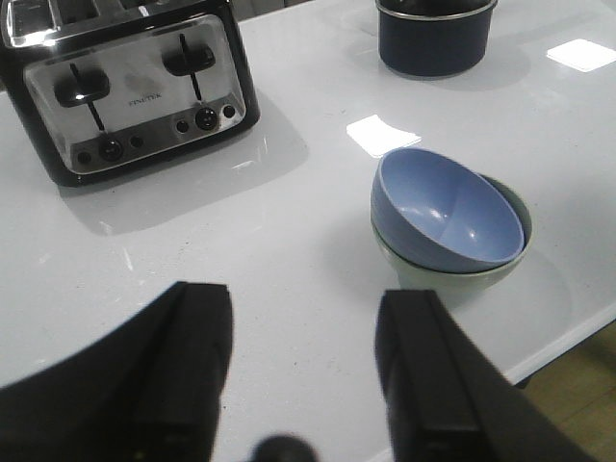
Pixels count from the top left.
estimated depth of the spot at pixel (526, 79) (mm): 665
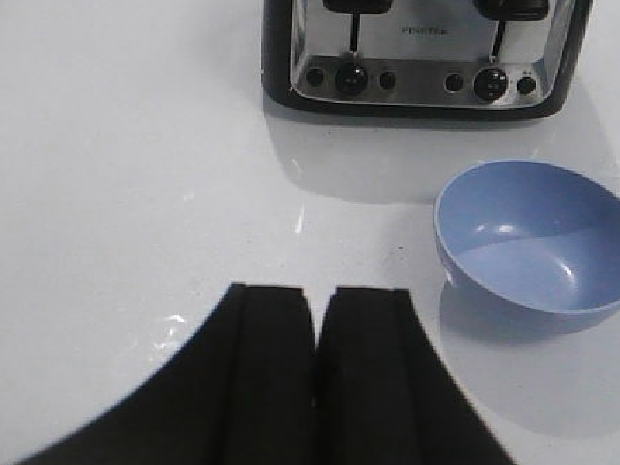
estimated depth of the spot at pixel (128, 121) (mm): 600
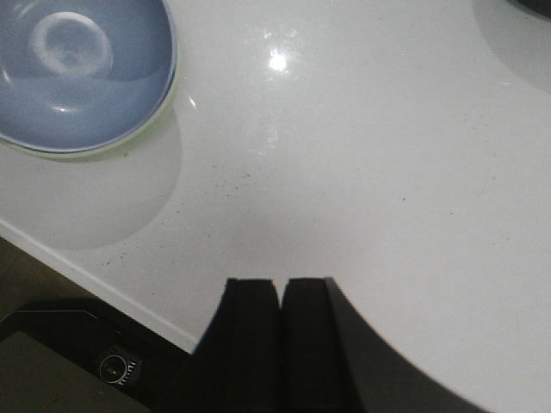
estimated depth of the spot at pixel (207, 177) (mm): 312
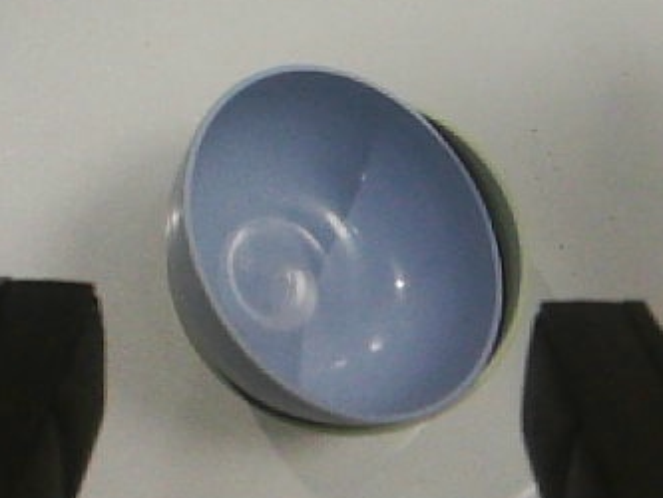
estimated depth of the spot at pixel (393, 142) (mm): 392
